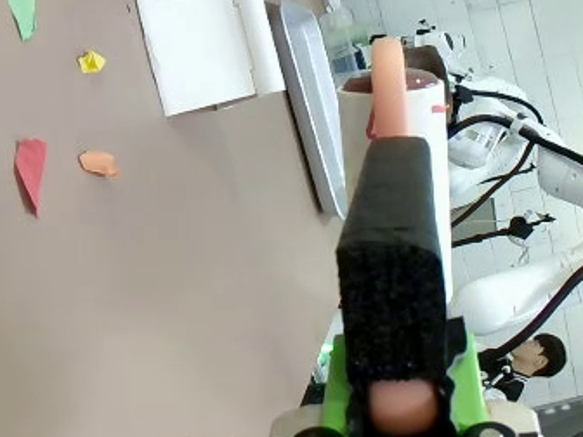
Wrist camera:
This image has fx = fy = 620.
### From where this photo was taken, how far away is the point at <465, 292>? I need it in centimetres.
113.8 centimetres.

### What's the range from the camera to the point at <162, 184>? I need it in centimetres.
48.2 centimetres.

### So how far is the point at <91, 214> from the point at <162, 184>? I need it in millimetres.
108 millimetres.

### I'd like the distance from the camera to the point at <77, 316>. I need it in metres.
0.342 metres.

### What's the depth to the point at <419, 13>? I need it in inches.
154.0 inches.

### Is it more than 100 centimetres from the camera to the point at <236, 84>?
No.

